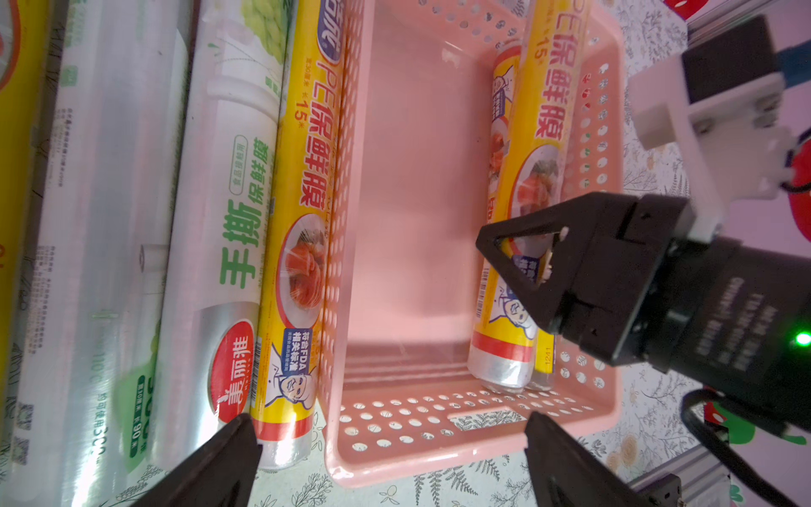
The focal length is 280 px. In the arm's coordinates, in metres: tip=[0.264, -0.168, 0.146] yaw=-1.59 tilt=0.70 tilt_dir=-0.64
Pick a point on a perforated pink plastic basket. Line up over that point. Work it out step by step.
Perforated pink plastic basket: pixel (415, 418)
Going straight down, the gripper lands at: (327, 353)
Error right in the image ≈ 0.052 m
Error up in the image ≈ -0.039 m
Image right, in the arm's axes = (cos(yaw), sin(yaw)) = (cos(-1.59), sin(-1.59)) = (-0.019, -1.000)
Image up, in the arm's axes = (-sin(yaw), cos(yaw)) = (1.000, -0.019)
Move = error right × image right + error up × image up = 0.052 × (-0.019, -1.000) + (-0.039) × (1.000, -0.019) = (-0.040, -0.051) m
New position = tip + move = (0.264, -0.168) + (-0.040, -0.051) = (0.224, -0.219) m
Length of the move = √((-0.040)² + (-0.051)²) = 0.065 m
Lined up to begin with (within 0.02 m)? 0.065 ≥ 0.02, so no
